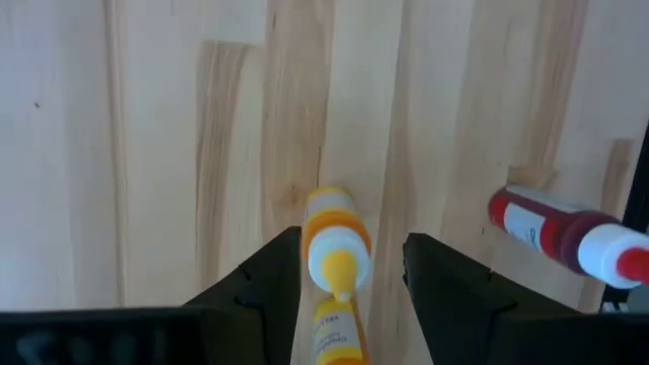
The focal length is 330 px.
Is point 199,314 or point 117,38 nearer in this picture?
point 199,314

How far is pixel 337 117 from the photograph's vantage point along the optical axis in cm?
22.3

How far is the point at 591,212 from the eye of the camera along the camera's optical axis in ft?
0.56

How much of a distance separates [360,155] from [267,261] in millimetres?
160

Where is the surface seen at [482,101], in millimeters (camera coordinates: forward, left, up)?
(226, -107, 58)

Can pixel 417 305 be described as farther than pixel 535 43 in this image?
No

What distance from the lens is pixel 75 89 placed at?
21.2 centimetres

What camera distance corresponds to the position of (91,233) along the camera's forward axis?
0.23m

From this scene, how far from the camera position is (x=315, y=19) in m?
0.21

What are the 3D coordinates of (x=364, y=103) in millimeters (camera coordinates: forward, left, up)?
(222, -25, 56)

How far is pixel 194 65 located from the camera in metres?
0.21

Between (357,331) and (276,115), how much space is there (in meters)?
0.15

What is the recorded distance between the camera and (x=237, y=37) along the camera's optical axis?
0.690ft

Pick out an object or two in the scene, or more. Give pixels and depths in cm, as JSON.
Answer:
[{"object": "red-capped bottle", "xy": [568, 240], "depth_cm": 16.7}, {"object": "upright orange-capped bottle", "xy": [334, 243], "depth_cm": 14.2}]

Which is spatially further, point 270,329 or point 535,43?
point 535,43

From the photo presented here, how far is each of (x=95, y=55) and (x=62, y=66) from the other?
0.075 ft

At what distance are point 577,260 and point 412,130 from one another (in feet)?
0.39

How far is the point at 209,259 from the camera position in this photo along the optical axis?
239mm
